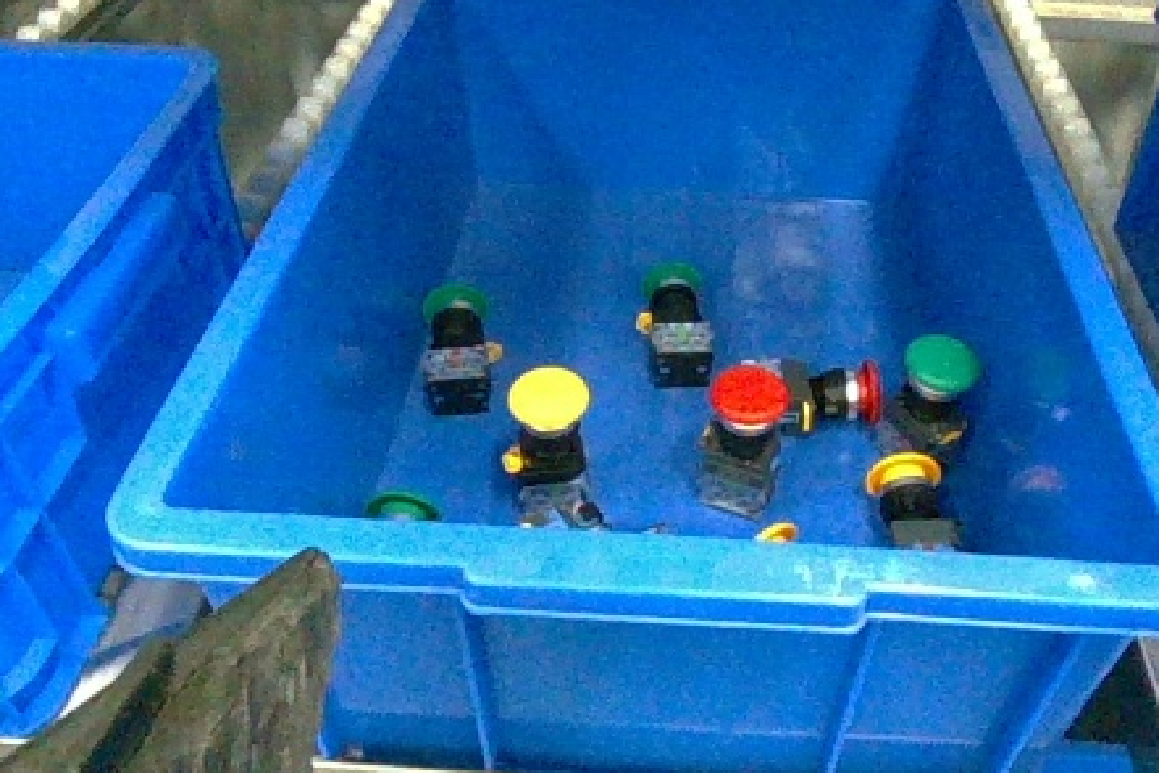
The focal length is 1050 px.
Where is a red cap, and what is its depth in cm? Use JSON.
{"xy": [747, 400], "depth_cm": 51.6}
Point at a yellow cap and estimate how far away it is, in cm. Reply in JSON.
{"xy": [545, 403], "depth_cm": 51.8}
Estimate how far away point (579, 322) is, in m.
0.670
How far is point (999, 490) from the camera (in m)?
0.493
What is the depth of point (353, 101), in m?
0.534
